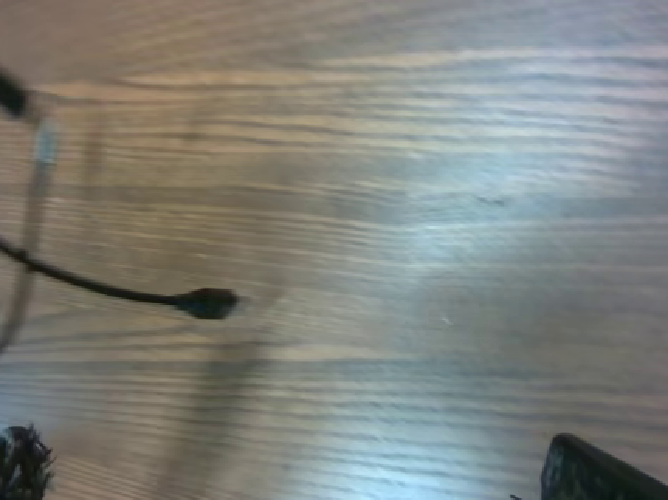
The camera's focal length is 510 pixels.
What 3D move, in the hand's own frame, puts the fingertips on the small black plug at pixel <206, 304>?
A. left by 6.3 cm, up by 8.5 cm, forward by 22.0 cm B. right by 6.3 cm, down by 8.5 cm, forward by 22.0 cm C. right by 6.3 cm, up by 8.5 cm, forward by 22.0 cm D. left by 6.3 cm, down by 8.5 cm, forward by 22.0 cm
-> D.
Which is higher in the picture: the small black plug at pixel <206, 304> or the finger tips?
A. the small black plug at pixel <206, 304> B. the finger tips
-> A.
